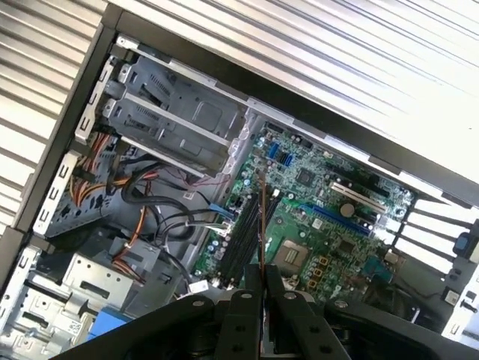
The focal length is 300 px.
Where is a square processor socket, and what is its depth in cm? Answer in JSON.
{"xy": [292, 255], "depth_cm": 42.5}
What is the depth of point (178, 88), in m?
0.414
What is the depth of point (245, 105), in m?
0.267
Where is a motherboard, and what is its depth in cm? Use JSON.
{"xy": [328, 206], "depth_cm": 42.1}
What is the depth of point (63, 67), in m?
0.420
